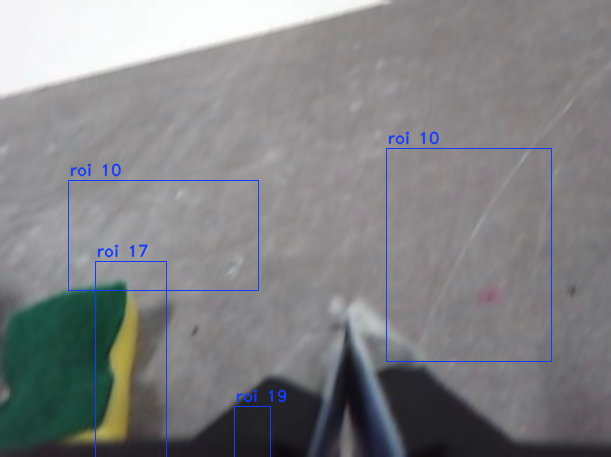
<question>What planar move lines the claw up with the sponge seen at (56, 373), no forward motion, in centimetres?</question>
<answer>left: 13.5 cm and down: 11.0 cm</answer>
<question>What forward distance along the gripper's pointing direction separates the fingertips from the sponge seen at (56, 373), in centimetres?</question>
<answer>12.9 cm</answer>
